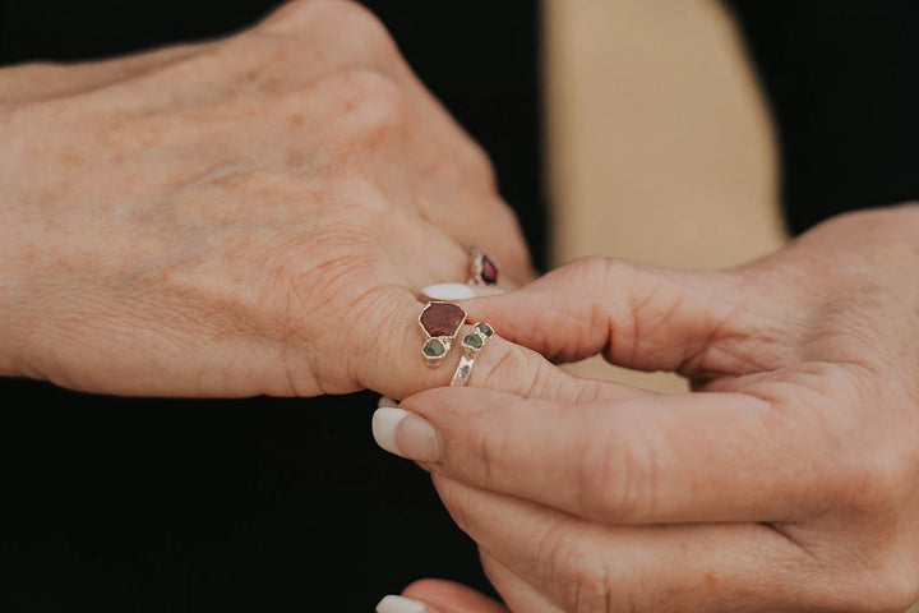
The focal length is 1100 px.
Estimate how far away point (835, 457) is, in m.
0.173
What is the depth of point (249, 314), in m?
0.196
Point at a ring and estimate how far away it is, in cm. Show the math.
Position in the image: (439, 330)
Edges: (430, 365), (447, 303)
Apparent size = √((447 − 430)² + (365 − 303)²) = 64 px
Physical size ≈ 1.1 cm
Depth = focal length × physical size ÷ apparent size = 1100 × 1.1 ÷ 64 = 18.9 cm
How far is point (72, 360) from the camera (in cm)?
19.7
